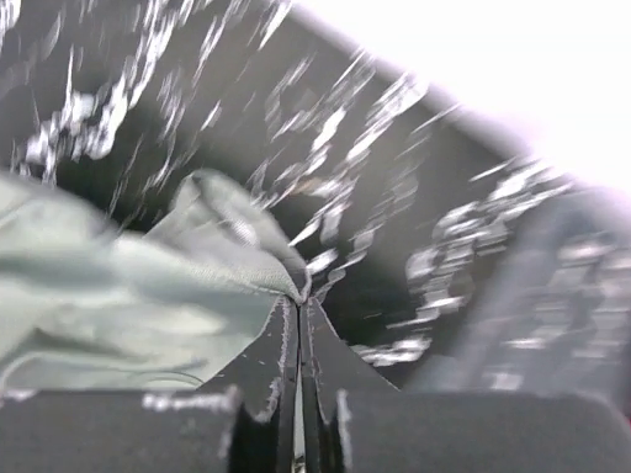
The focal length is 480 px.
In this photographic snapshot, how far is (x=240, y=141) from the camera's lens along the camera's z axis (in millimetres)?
426

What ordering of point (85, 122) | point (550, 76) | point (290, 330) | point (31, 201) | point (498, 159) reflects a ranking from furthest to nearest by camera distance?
1. point (498, 159)
2. point (85, 122)
3. point (550, 76)
4. point (31, 201)
5. point (290, 330)

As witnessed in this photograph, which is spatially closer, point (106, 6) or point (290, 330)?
point (290, 330)

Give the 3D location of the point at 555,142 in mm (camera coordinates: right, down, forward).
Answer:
(214, -84, 436)

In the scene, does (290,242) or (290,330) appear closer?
(290,330)

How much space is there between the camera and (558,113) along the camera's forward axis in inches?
16.21

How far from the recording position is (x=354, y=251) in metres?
0.424

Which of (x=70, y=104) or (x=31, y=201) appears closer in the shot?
(x=31, y=201)

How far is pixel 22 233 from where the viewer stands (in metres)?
0.317

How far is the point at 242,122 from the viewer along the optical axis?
428 millimetres

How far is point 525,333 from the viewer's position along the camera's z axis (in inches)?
16.87

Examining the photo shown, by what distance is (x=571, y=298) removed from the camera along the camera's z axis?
435mm

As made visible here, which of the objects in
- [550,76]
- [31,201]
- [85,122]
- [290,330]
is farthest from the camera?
[85,122]

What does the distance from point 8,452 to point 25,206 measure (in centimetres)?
33.8

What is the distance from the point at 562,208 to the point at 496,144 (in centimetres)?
8.4

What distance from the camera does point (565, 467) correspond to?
31 mm

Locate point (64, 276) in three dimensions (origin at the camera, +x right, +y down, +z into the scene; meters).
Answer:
(-0.170, 0.027, 0.321)

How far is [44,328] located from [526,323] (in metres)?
0.387

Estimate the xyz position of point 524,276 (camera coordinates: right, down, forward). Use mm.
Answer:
(187, 36, 434)

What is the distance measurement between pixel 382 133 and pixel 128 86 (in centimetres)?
22.9

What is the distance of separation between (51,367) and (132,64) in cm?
26.4

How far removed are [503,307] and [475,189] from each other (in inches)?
4.27

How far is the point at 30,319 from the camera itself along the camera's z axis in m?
0.318
